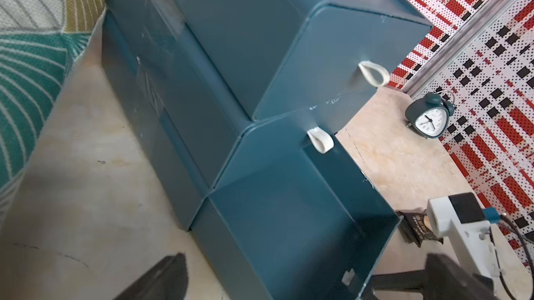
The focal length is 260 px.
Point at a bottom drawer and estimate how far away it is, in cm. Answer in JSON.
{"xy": [293, 231], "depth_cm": 28.8}
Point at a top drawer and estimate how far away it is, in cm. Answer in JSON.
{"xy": [290, 9], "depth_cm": 10.7}
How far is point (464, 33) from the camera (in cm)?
71.4
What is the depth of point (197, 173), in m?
0.19
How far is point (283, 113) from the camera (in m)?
0.16
